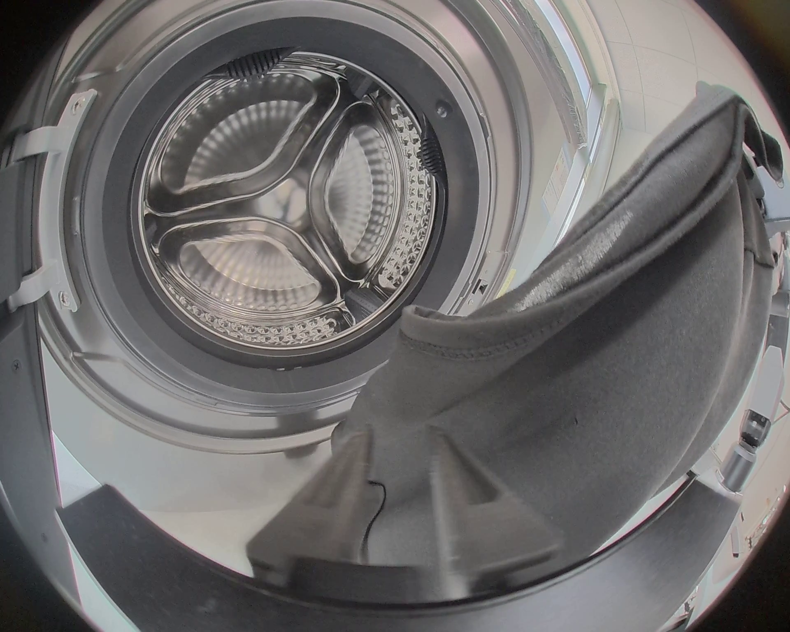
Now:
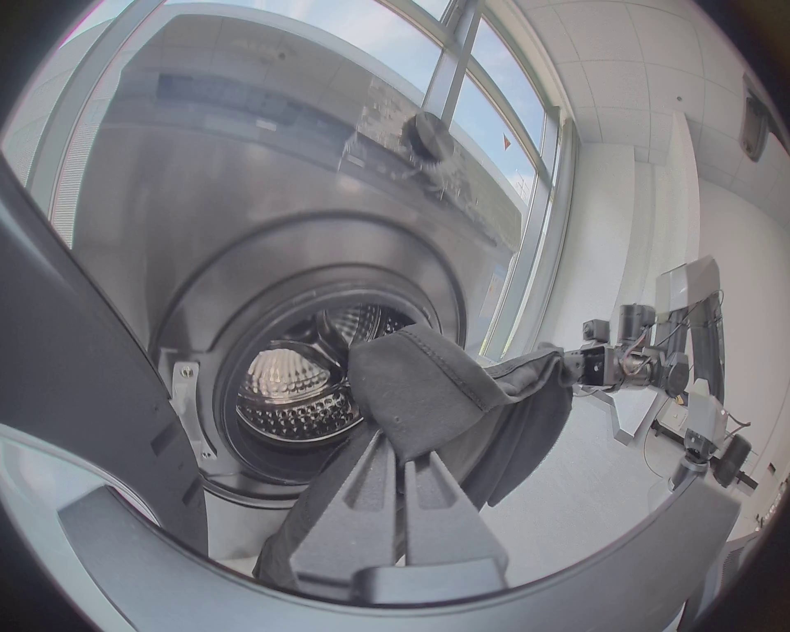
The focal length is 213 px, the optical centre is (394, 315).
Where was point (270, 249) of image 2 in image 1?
out of view
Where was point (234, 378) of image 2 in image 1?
moved
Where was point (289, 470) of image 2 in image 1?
[206, 379]
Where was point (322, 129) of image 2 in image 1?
out of view
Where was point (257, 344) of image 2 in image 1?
moved
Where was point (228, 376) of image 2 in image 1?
moved
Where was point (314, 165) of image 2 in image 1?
out of view
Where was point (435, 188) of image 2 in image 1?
out of view
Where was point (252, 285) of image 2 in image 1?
out of view
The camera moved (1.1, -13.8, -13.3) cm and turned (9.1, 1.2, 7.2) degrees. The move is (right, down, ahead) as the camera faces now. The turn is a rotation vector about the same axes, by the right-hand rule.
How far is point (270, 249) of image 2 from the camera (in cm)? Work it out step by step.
Match in image 1: out of view, so can't triangulate
Estimated depth ≈ 15.8 cm
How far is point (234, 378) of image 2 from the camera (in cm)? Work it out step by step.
Match in image 1: it moved, so can't triangulate
Estimated depth ≈ 16.7 cm
